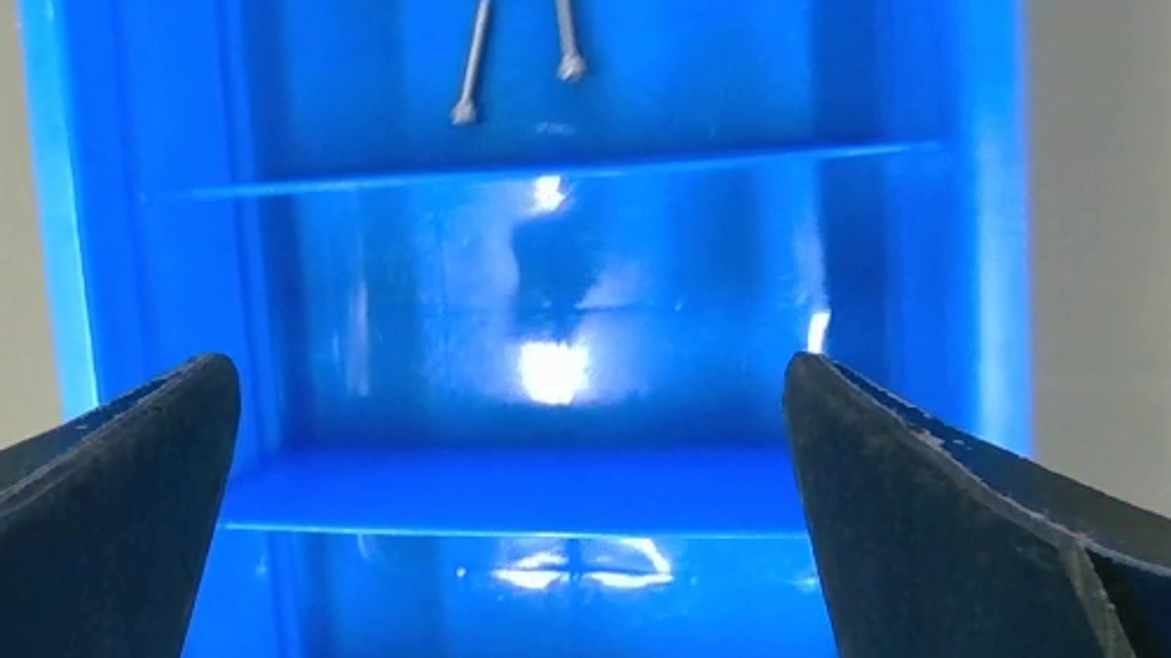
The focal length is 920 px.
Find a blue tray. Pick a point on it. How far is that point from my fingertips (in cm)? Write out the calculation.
Where the fingertips would meet: at (508, 371), depth ≈ 14.9 cm
Blue tray: at (514, 572), depth ≈ 27.4 cm
Ahead = object depth - fingertip depth = 27.4 - 14.9 = 12.5 cm
Right of the fingertips ≈ -0.1 cm
Down from the fingertips ≈ 7.7 cm
Straight-line distance = sqrt(ahead^2 + right^2 + down^2) = sqrt(12.5^2 + (-0.1)^2 + 7.7^2) = 14.7 cm
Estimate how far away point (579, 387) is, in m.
0.264
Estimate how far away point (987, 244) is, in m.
0.163
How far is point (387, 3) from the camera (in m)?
0.263
